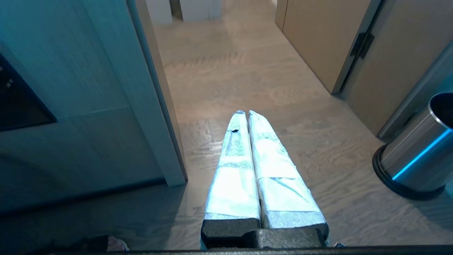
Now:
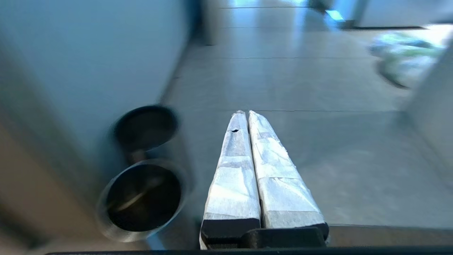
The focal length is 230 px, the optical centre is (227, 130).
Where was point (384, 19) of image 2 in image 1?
out of view
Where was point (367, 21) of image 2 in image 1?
out of view
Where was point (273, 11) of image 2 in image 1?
out of view
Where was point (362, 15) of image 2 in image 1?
out of view
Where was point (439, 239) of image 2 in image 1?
out of view
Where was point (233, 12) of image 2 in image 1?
out of view
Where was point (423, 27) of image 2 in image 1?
out of view
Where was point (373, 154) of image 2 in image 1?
hidden
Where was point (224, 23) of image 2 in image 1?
out of view
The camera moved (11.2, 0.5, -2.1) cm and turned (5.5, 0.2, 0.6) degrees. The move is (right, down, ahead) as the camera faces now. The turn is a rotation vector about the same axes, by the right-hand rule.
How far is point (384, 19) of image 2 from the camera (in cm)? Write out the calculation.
Same point in image 1: out of view, so can't triangulate
Depth ≈ 193.2 cm
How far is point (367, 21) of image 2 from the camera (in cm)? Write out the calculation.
Same point in image 1: out of view, so can't triangulate
Depth ≈ 194.5 cm
